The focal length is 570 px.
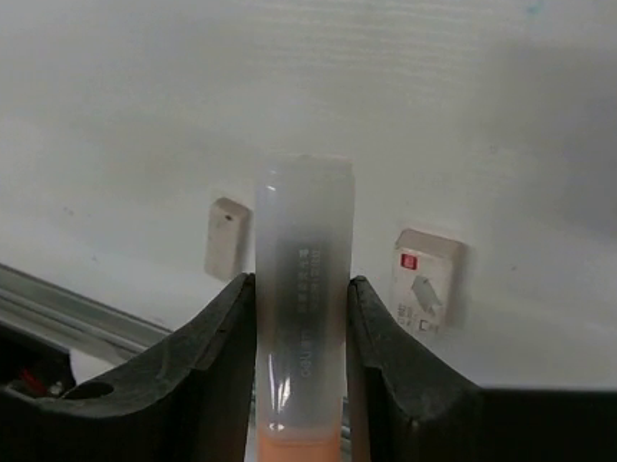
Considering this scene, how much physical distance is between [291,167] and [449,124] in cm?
13.4

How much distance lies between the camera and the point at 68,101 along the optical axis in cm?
35.4

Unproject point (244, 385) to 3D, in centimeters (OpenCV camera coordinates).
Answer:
(-1.4, 3.3, 12.1)

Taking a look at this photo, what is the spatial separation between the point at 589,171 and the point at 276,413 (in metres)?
0.17

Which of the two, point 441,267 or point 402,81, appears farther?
point 441,267

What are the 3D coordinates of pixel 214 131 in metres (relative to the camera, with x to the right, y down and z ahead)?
(-0.052, -0.055, 0.312)

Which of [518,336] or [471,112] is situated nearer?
[471,112]

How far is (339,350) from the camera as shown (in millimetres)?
148

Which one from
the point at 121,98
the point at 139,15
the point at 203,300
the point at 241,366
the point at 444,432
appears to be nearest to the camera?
the point at 444,432

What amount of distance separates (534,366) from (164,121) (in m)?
0.24

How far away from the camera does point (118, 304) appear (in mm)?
448

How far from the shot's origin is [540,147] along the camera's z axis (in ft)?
0.77

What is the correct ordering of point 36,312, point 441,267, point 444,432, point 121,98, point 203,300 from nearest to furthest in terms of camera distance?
point 444,432, point 441,267, point 121,98, point 203,300, point 36,312

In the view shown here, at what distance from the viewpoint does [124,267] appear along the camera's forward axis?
0.42 meters

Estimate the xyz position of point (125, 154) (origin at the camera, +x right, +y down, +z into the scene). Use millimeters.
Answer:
(-115, -48, 354)

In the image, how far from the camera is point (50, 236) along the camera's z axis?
442 millimetres

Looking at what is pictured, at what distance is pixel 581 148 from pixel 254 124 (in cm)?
15.9

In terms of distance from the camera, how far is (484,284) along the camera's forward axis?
0.28 m

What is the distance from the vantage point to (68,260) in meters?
0.45

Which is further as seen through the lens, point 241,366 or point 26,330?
point 26,330

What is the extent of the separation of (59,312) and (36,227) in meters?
0.09

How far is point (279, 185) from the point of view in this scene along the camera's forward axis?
137mm

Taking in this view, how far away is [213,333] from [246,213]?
0.23 m
